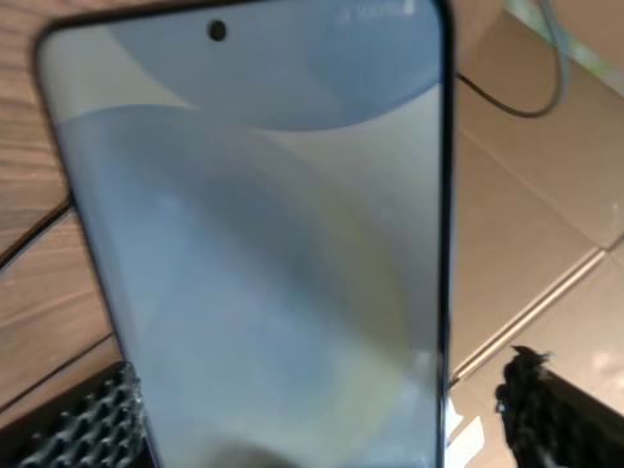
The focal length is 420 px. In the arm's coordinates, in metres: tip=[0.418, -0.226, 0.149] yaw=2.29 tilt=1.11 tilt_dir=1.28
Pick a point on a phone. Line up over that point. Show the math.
Phone: at (251, 115)
Going straight down, the gripper lands at: (304, 384)
Error right in the picture ~ 0.027 m, ignoring height (the point only appears left of the landing spot because of the viewpoint)
Error up in the picture ~ 0.039 m
Picture right, in the arm's axes = (cos(yaw), sin(yaw)) = (cos(2.29), sin(2.29)) = (-0.659, 0.752)
Picture up, in the arm's axes = (-sin(yaw), cos(yaw)) = (-0.752, -0.659)
Move = error right * picture right + error up * picture up = 0.027 * (-0.659, 0.752) + 0.039 * (-0.752, -0.659) = (-0.047, -0.005) m
Goal = tip + move = (0.418, -0.226) + (-0.047, -0.005) = (0.371, -0.231) m
Distance to move = sqrt((-0.047)**2 + (-0.005)**2) = 0.047 m
Already lined up (within 0.02 m)? 0.047 >= 0.02, so no
